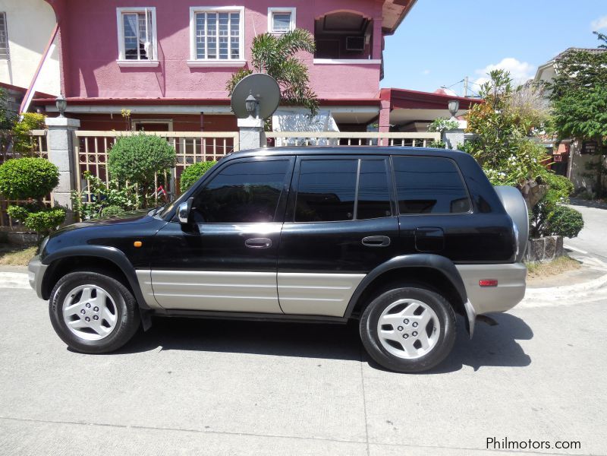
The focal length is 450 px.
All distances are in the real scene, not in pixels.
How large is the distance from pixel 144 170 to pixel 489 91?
5.97m

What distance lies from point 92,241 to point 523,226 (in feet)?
12.5

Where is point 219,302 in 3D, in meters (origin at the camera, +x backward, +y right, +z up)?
(-3.99, -0.73, -0.65)

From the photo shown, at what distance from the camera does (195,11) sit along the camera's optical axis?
13148 millimetres

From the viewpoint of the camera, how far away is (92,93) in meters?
13.6

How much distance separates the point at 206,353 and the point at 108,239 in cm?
136

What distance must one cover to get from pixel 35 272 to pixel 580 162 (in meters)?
28.0

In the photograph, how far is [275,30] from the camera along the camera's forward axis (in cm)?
1328

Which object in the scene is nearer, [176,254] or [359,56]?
[176,254]

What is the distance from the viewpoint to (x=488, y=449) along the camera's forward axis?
287cm

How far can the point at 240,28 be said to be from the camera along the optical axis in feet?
43.3

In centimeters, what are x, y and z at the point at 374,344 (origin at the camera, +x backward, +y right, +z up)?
(-382, 60, -98)

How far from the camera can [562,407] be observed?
11.0 ft

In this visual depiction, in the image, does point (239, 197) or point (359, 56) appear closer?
point (239, 197)

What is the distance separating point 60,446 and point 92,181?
6061mm

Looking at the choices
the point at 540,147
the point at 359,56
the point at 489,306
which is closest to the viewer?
the point at 489,306

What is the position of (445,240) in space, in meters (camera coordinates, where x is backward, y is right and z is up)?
(-3.71, 1.15, -0.10)

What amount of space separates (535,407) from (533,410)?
0.04 meters

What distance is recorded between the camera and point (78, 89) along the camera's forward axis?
535 inches

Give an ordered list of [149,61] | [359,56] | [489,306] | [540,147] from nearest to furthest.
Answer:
[489,306], [540,147], [149,61], [359,56]

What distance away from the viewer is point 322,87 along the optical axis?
13211 mm

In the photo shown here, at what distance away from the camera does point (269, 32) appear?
42.8 feet
